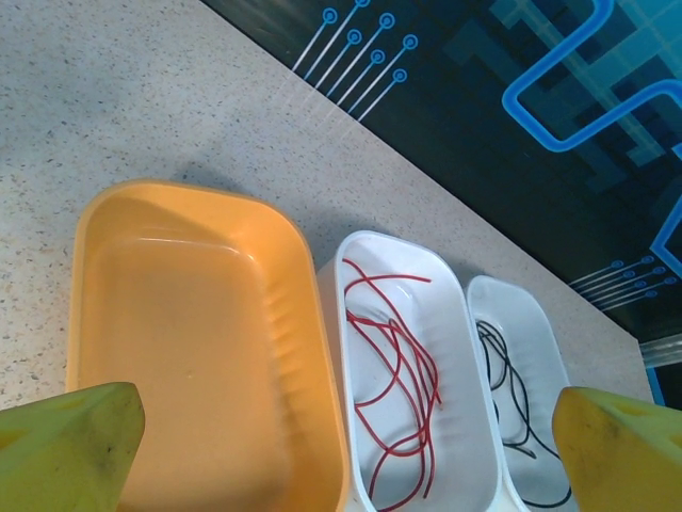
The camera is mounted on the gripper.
Which side edge, right or left, could the white plastic tray at <467, 482> reach only after the longer sideways trip?
=> Left.
Which direction, left or right, would you tug the white plastic tray at <467, 482> to get it farther from the middle of the image?
=> Right.
